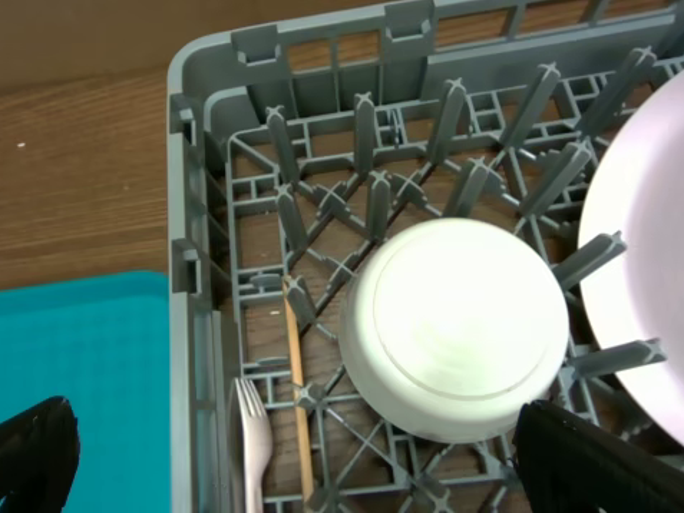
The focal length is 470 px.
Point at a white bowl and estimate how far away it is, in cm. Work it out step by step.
Pixel: (461, 334)
Opposite edges: (374, 409), (532, 251)
Size in the image = sqrt((532 - 374)^2 + (409 - 251)^2) = 223 px
Physical size ≈ 10.9 cm
Distance = focal length * physical size / size in the image = 470 * 10.9 / 223 = 23.0 cm
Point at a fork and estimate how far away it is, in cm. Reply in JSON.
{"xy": [254, 442], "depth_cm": 26.2}
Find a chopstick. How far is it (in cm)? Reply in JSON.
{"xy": [298, 399], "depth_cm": 27.5}
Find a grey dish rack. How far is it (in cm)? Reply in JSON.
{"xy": [188, 168], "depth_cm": 26.9}
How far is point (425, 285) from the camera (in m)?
0.222
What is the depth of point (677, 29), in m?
0.302
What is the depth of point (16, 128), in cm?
41.7
